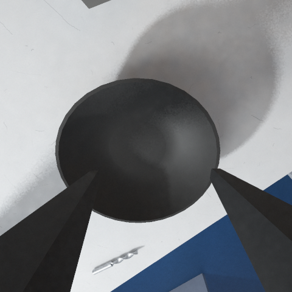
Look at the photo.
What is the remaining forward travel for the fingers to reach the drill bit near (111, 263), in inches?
2.8 inches
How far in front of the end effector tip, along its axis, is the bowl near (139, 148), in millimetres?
67 millimetres
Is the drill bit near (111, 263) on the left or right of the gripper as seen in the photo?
Left
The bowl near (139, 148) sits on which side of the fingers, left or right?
Left
